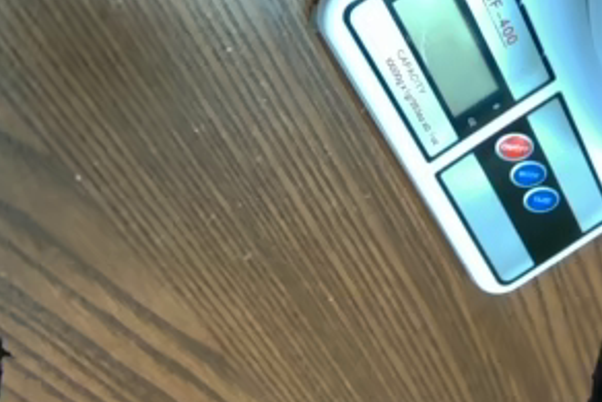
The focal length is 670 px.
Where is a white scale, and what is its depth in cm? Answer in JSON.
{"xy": [477, 23], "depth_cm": 22.8}
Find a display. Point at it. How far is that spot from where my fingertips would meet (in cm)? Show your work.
Where the fingertips would meet: pixel (300, 345), depth ~ 9.5 cm
Display: pixel (431, 15), depth ~ 22.3 cm
Forward = object depth - fingertip depth = 22.3 - 9.5 = 12.8 cm
Right of the fingertips ~ 4.2 cm
Down from the fingertips ~ -6.5 cm
Distance = sqrt(forward**2 + right**2 + down**2) = sqrt(12.8**2 + 4.2**2 + (-6.5)**2) = 15.0 cm
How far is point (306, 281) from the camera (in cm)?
26.1
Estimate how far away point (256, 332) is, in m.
0.260
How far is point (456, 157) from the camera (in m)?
0.247
